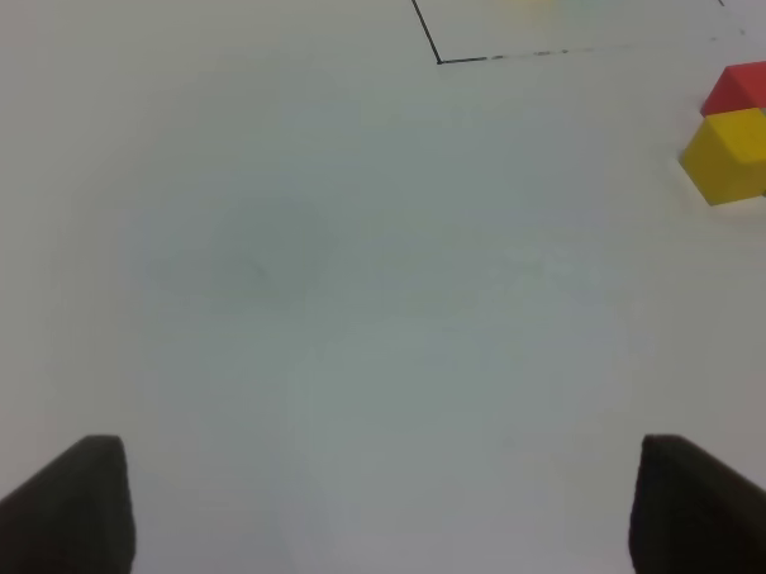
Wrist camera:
How far is the yellow block at pixel 724,156 from my fingertips?
Answer:
Roughly 38.6 centimeters.
How close are the fingertips to the red block at pixel 738,89, distance-wise?
Answer:
Roughly 43.1 centimeters.
